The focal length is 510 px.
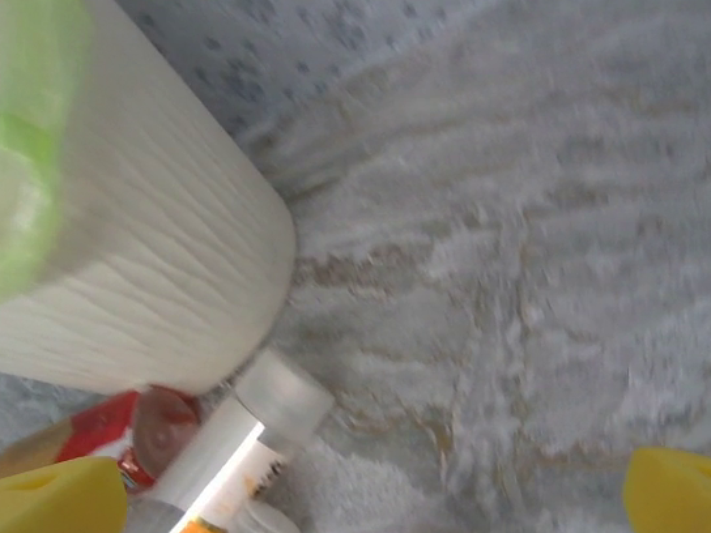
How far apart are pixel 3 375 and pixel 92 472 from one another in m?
0.551

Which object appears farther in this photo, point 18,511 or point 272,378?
point 272,378

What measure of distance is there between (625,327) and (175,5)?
43.5 centimetres

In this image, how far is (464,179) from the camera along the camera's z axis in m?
0.381

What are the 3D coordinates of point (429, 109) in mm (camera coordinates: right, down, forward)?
(62, -132, 432)

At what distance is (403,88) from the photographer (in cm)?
45.8

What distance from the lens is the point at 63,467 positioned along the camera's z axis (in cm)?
8.5

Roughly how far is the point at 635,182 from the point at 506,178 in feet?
0.275

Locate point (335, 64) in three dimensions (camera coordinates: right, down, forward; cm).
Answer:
(-2.0, -20.1, 51.5)

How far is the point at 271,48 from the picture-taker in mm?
493

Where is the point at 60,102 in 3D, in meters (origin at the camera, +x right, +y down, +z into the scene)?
(-0.113, -0.063, 0.200)

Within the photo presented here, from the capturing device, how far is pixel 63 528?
7.7cm

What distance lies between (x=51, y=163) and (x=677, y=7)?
0.417 m

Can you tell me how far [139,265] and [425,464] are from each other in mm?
197

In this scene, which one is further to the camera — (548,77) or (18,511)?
(548,77)

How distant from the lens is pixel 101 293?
27.1 centimetres

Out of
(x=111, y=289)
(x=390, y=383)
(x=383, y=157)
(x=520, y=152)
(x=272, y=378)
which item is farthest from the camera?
(x=383, y=157)

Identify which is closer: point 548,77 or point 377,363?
point 377,363

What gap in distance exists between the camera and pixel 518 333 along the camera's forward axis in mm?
309

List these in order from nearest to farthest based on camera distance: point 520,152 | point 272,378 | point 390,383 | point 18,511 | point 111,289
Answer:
point 18,511 < point 111,289 < point 272,378 < point 390,383 < point 520,152

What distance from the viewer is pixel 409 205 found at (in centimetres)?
39.3

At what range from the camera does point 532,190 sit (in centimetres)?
35.1

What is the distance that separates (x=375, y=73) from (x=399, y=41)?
4.3 centimetres
